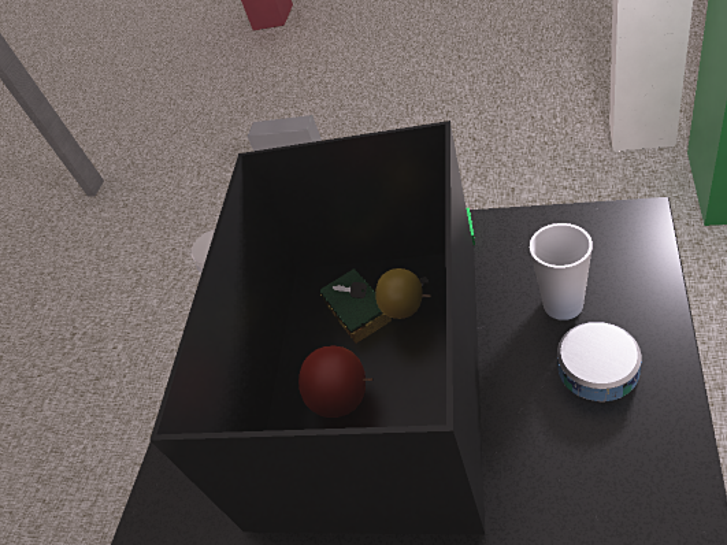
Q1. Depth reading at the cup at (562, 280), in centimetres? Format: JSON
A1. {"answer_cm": 73.8}

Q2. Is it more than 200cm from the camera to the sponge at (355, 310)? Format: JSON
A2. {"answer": false}

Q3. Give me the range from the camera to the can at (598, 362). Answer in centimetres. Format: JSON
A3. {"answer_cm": 72.1}

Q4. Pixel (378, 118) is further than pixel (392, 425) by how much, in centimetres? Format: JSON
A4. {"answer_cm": 188.0}

